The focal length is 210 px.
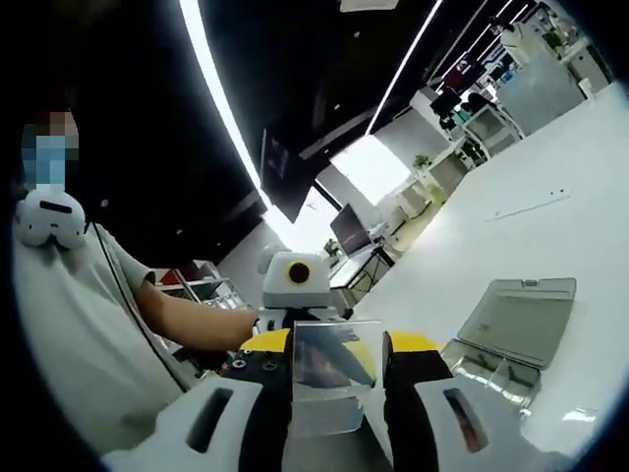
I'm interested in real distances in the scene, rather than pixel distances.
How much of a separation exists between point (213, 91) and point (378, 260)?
168.7 cm

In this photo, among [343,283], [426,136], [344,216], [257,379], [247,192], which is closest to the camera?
[257,379]

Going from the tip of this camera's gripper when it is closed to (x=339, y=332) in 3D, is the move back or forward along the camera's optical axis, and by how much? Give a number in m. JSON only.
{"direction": "back", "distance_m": 0.019}

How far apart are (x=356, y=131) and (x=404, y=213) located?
2.426 m

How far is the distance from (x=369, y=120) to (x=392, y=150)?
1.024 meters

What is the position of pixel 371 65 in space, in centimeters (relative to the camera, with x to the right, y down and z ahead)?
(75.3, -322.7, 279.8)

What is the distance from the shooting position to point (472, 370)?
0.199 metres

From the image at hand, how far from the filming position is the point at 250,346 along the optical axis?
0.079 meters

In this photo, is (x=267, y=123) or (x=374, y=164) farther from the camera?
(x=374, y=164)

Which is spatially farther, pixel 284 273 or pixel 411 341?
pixel 284 273

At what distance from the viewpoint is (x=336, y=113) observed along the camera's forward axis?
11.831ft

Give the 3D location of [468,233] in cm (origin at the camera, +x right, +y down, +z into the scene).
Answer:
(42.7, -1.7, 54.2)

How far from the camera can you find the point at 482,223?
0.504 meters

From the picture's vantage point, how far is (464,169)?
345.0 cm

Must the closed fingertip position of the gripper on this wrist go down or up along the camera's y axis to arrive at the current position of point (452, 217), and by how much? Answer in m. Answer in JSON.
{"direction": "up", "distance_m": 0.143}

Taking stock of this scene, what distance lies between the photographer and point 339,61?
2338 mm

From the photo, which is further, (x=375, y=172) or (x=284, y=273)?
(x=375, y=172)

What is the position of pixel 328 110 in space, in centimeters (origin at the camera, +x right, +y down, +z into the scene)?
(-3.1, -240.3, 335.6)

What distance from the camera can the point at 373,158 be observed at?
4.993m

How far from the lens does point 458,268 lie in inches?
17.88

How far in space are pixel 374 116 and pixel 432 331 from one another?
5362mm

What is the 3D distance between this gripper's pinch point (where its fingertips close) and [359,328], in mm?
21

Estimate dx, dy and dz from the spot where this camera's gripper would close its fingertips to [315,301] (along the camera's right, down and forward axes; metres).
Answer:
(-0.027, 0.015, 0.098)

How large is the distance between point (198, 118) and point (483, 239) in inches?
105.09

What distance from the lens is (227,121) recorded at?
1.447m

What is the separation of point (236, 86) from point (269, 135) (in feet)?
5.800

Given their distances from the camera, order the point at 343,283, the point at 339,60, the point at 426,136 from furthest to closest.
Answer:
the point at 426,136 → the point at 339,60 → the point at 343,283
